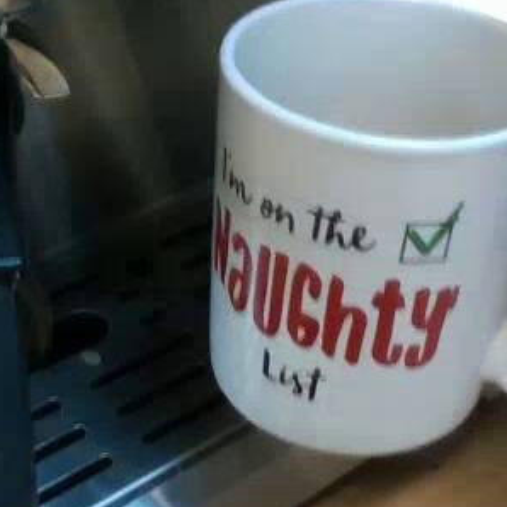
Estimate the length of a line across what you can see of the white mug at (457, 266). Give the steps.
Real size ≈ 10.7 cm
Edge pixels: (457, 7), (457, 424)
Size in the image = 424 - 7 = 417 px
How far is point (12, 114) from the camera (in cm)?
20.8
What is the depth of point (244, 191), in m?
0.23
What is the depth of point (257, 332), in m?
0.26
